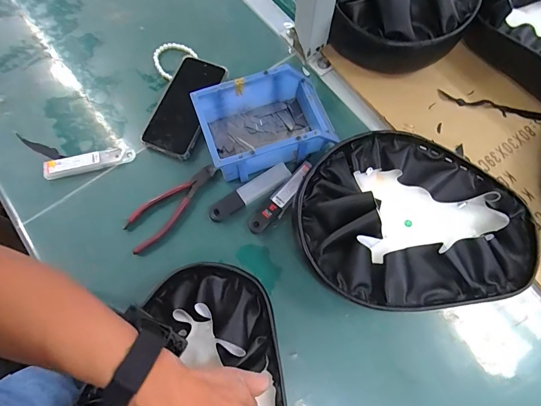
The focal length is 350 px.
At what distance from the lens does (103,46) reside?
1.956 feet

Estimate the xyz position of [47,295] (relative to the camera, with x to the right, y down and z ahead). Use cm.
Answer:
(-17.0, 7.0, 26.9)

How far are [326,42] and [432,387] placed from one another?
0.509 metres

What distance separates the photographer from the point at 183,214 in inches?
19.26

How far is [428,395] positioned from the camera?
1.385ft

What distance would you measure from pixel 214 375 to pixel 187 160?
0.306m

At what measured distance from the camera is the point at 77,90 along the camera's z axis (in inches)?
22.06

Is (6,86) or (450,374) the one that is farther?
(6,86)

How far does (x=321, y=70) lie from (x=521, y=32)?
0.293m

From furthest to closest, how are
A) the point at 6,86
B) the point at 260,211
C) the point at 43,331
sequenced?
the point at 6,86, the point at 260,211, the point at 43,331

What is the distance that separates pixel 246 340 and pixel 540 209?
442 millimetres

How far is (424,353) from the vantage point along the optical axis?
43.4cm

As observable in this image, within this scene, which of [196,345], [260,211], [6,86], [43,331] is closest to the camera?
[43,331]

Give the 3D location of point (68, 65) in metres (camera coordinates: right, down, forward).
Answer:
(-0.334, -0.227, 0.583)

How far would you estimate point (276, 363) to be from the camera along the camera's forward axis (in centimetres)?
36.8

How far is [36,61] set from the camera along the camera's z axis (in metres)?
0.578

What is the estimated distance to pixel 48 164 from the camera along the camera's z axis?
1.660ft

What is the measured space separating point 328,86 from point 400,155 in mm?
191

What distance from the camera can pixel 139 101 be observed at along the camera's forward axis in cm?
55.1

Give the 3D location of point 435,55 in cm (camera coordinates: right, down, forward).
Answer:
(24.8, -22.1, 53.1)

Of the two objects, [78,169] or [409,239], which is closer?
[409,239]

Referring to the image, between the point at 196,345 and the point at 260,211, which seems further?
the point at 260,211

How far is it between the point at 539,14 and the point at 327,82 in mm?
332
